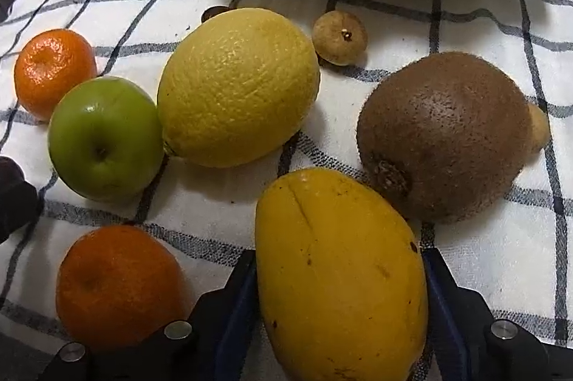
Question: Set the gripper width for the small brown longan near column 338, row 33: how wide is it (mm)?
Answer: 25

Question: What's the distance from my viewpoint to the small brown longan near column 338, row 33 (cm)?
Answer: 15.9

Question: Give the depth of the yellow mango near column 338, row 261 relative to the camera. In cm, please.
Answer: 9.3

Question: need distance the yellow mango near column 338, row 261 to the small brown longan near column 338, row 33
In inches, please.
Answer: 4.1

